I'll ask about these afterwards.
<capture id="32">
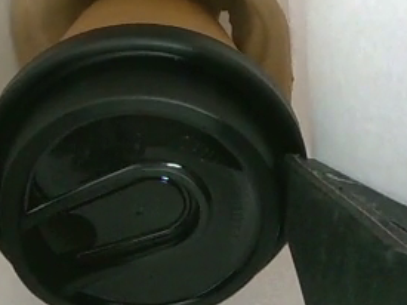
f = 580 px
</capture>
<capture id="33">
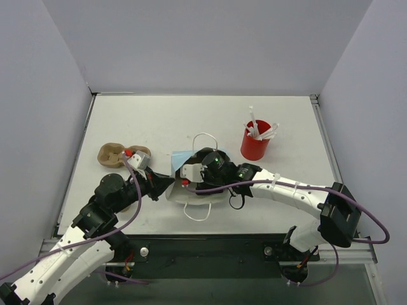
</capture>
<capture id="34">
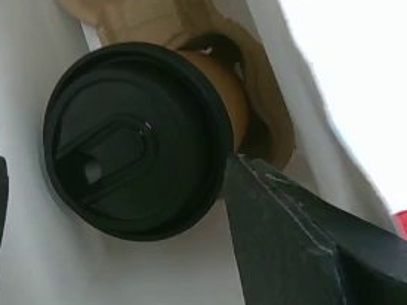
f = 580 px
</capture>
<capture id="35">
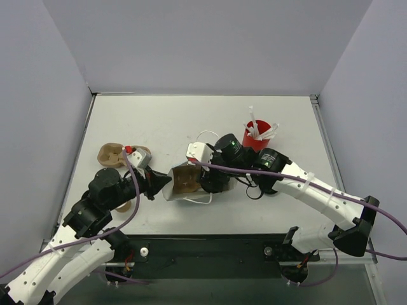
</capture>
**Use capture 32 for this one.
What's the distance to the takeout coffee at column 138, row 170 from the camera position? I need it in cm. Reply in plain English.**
Along the camera's viewing axis, the takeout coffee at column 138, row 170 is 12.8 cm out.

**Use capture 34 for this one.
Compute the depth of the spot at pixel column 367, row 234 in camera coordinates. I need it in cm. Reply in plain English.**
The spot at pixel column 367, row 234 appears at a camera distance of 9.8 cm.

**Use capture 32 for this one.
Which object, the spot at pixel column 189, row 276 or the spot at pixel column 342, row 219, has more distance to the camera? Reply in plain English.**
Of the spot at pixel column 189, row 276 and the spot at pixel column 342, row 219, the one sitting further away is the spot at pixel column 189, row 276.

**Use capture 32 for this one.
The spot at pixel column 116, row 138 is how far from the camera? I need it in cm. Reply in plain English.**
The distance from the camera to the spot at pixel column 116, row 138 is 12.6 cm.

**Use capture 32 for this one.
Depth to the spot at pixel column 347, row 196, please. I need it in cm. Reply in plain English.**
In camera coordinates, the spot at pixel column 347, row 196 has a depth of 12.0 cm.

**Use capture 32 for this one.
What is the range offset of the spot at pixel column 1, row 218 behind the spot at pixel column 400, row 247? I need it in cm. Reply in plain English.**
The spot at pixel column 1, row 218 is farther from the camera than the spot at pixel column 400, row 247 by 3.5 cm.

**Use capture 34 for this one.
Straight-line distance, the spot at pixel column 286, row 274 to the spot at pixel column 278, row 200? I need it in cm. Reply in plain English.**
The distance of the spot at pixel column 286, row 274 from the spot at pixel column 278, row 200 is about 1.4 cm.

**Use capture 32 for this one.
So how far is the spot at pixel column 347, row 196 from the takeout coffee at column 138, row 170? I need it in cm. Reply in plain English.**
The spot at pixel column 347, row 196 and the takeout coffee at column 138, row 170 are 4.3 cm apart.

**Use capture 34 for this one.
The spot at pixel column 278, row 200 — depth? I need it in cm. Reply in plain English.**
The range from the camera to the spot at pixel column 278, row 200 is 11.4 cm.

